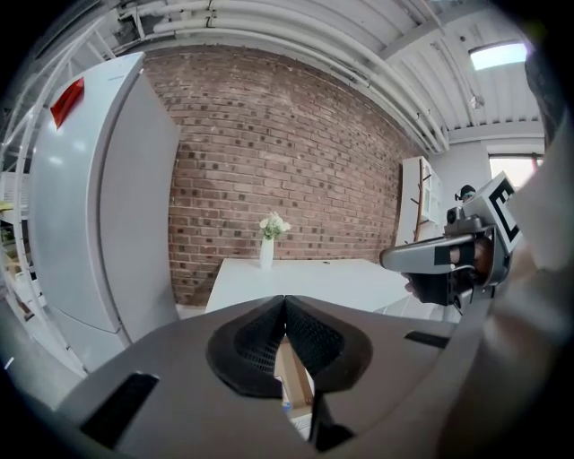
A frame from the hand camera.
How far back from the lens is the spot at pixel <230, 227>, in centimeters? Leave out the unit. 82.6
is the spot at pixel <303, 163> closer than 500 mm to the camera No
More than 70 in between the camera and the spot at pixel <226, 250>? No
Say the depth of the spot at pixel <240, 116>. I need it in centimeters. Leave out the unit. 72.5
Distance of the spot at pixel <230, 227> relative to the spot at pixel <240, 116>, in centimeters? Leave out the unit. 75.6
